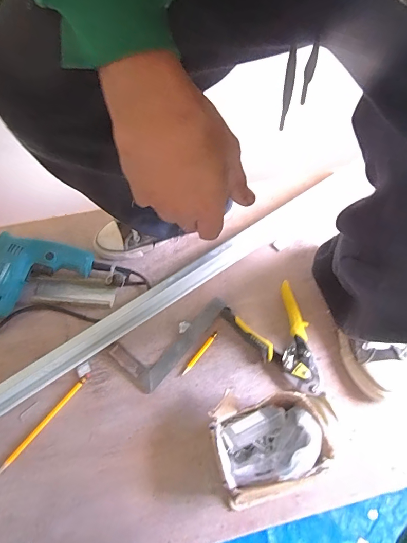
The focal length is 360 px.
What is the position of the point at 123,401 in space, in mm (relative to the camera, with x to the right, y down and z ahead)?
(-125, 202, 566)

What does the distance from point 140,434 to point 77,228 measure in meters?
0.408

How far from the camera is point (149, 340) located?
2.023ft

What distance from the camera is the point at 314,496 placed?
1.688 feet

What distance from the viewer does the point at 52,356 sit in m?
0.559

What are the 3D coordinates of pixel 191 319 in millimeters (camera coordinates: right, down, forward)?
(-21, 84, 638)

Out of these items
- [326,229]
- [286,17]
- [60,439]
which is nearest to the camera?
[286,17]

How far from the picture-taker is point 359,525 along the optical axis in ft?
3.449

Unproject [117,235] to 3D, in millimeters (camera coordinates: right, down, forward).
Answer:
(-164, -68, 687)

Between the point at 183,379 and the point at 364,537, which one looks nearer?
the point at 183,379

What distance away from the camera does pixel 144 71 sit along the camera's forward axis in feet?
0.756

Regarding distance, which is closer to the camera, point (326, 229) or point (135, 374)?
point (135, 374)

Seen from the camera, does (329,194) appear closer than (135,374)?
No

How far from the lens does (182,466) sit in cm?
52.9

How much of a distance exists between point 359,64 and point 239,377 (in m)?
0.458

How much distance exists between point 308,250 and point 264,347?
0.239 m

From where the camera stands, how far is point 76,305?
2.088ft

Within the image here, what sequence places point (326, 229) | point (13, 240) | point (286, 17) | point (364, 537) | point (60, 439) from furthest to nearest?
point (364, 537) > point (326, 229) > point (13, 240) > point (60, 439) > point (286, 17)

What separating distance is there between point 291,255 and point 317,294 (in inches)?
3.67

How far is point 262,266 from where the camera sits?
2.316 ft

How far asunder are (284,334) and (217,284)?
0.150 meters

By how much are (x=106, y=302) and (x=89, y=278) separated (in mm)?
65

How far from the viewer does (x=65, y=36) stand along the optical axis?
248 millimetres
